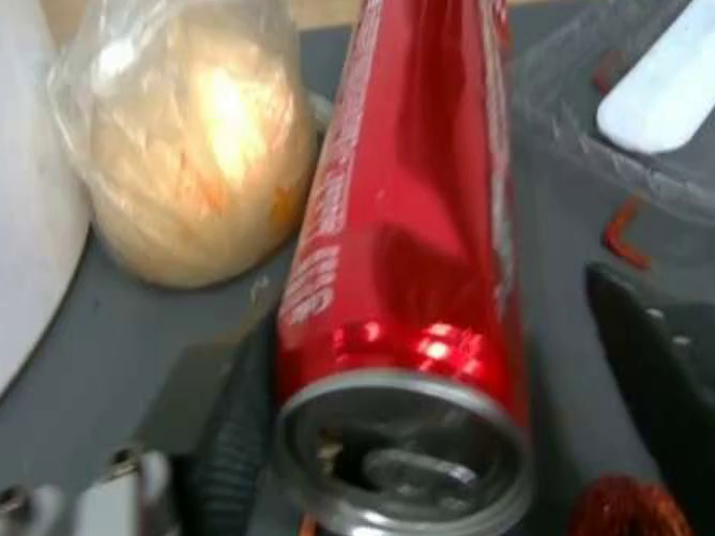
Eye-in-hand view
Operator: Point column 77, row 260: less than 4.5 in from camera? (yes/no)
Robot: No.
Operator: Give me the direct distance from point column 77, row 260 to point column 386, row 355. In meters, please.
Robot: 0.143 m.
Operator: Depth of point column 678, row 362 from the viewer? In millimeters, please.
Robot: 95 mm.
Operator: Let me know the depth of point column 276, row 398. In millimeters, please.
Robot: 115 mm.
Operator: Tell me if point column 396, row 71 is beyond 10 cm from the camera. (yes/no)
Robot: Yes.
